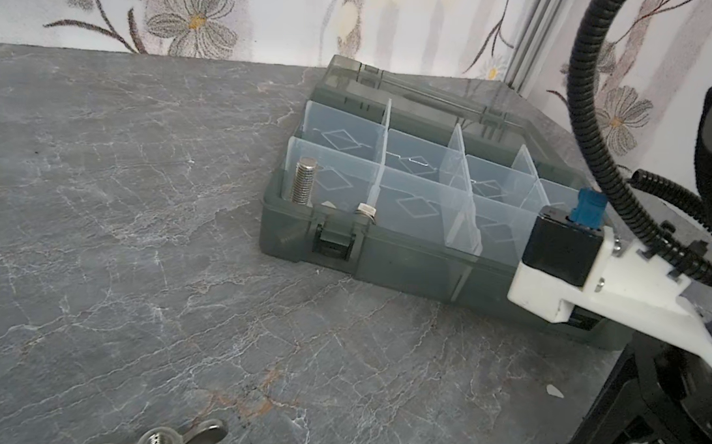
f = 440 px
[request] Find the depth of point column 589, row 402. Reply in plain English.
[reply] The range from the camera to point column 589, row 402 is 286 millimetres.
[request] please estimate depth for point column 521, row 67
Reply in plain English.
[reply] The image puts point column 521, row 67 at a depth of 815 millimetres.
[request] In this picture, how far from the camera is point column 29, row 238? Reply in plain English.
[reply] The depth of point column 29, row 238 is 267 millimetres.
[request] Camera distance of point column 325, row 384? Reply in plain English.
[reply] The distance between the lens and point column 325, row 384 is 245 millimetres.
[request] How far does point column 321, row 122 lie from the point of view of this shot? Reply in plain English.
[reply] The distance between the camera and point column 321, row 122 comes out to 381 millimetres.
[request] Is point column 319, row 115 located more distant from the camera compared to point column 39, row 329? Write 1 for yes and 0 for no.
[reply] 1
